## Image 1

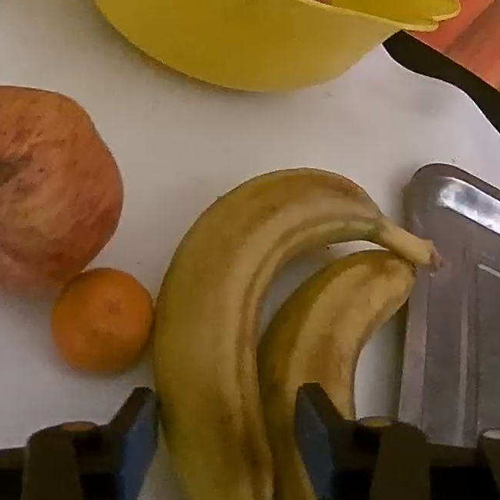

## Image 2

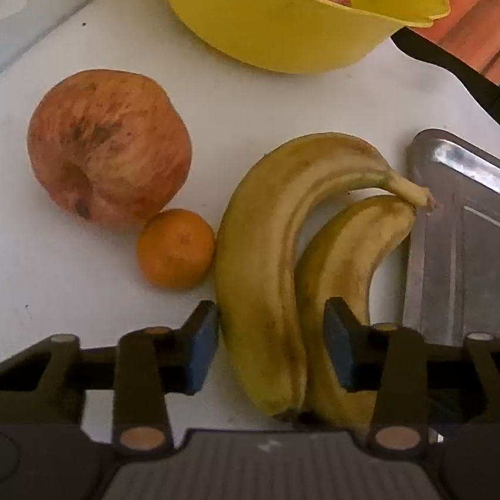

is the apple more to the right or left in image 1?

left

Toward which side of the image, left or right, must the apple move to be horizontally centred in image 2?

right

